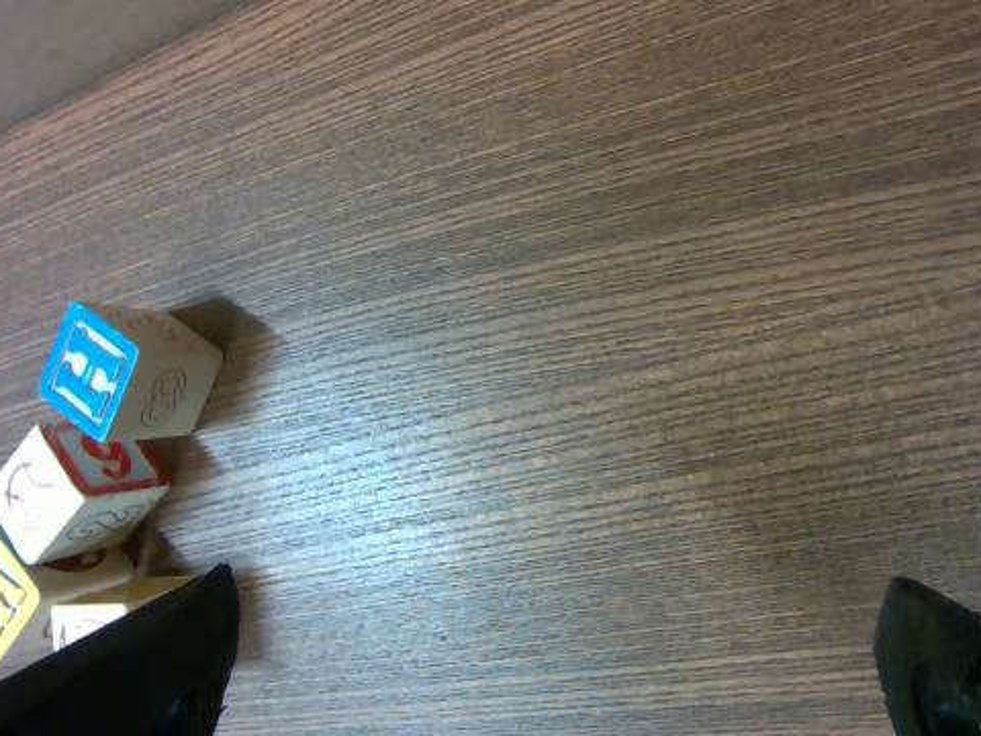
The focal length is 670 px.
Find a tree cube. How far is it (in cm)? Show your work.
Location: (129, 371)
Edge pixels: (102, 440), (154, 311)
Apparent size = √((154 − 102)² + (440 − 311)²) = 139 px
Physical size ≈ 3.8 cm
Distance = focal length × physical size / apparent size = 670 × 3.8 / 139 = 18.3 cm
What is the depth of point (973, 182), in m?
0.144
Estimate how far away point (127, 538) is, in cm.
21.3
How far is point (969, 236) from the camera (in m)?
0.144
